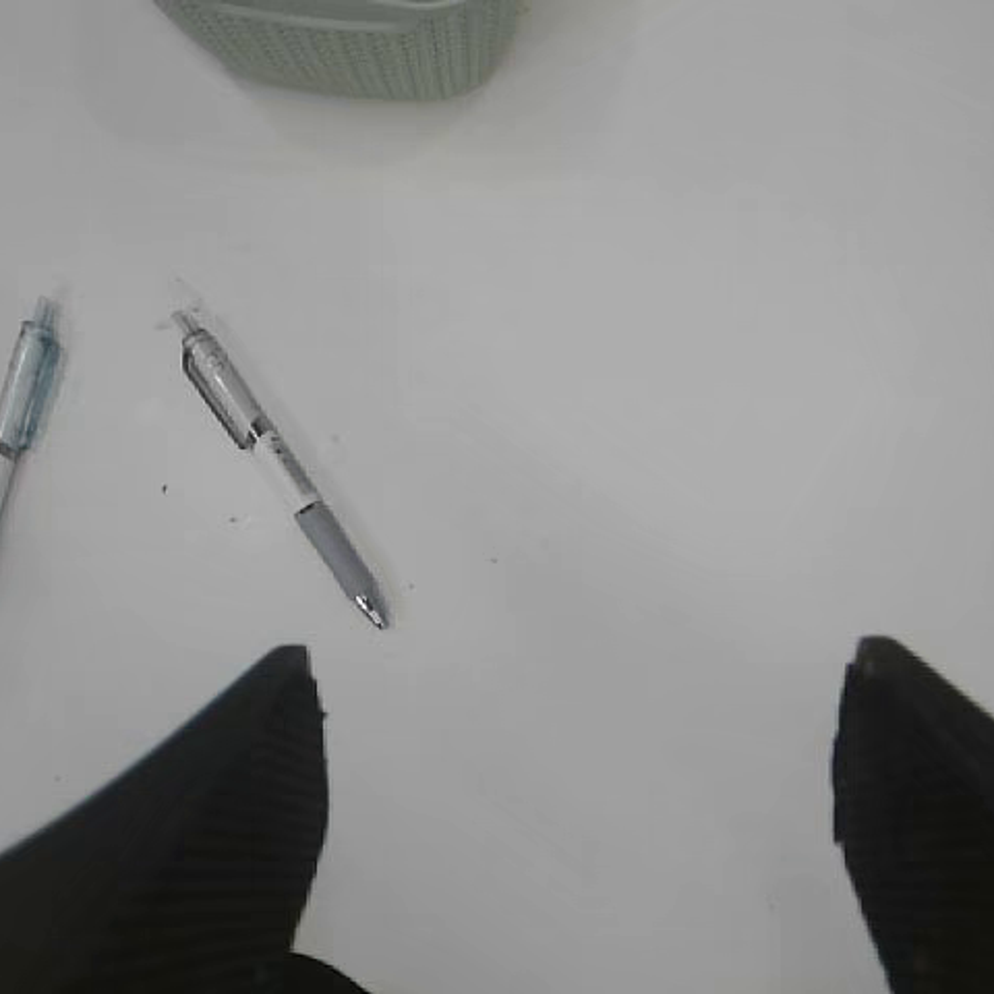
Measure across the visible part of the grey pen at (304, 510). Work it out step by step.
Physical size ≈ 15.0 cm
Edge pixels: (174, 315), (382, 627)
Size in the image = √((382 − 174)² + (627 − 315)²) = 375 px
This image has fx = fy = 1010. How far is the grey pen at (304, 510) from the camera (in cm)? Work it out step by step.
Distance = focal length × physical size / size in the image = 1010 × 15.0 / 375 = 40.4 cm
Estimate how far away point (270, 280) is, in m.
0.414
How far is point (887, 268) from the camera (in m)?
0.426
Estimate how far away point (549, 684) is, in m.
0.397
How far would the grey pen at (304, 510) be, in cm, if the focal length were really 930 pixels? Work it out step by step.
Distance = focal length × physical size / size in the image = 930 × 15.0 / 375 = 37.2 cm
